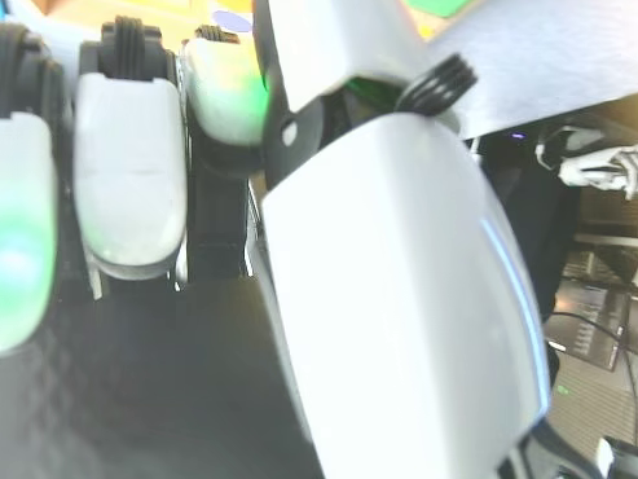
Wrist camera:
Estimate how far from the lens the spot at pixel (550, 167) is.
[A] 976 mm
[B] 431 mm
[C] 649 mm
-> A
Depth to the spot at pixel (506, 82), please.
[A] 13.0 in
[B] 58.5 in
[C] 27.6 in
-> A
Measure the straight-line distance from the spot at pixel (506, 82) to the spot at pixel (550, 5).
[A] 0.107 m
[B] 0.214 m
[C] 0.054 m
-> A
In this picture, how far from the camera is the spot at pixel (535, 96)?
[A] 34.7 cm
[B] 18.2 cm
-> A
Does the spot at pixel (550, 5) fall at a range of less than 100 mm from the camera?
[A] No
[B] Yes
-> A
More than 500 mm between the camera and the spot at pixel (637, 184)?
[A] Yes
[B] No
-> A
